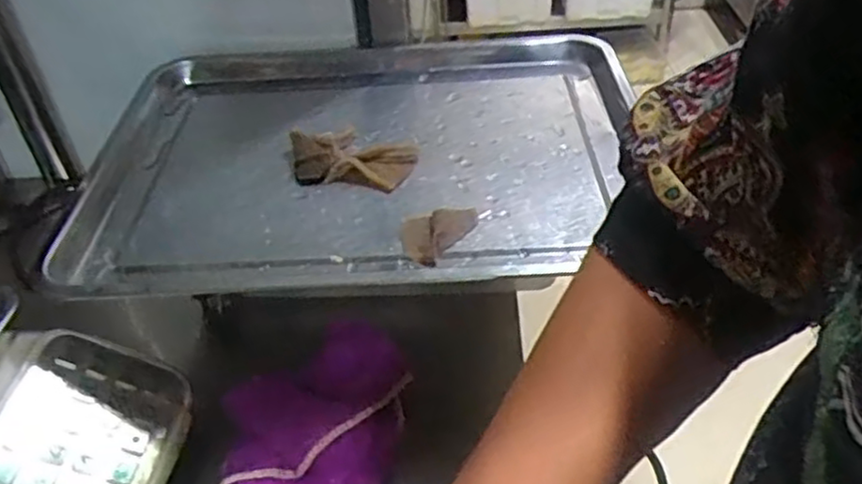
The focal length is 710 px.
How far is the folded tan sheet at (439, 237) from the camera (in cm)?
50.4
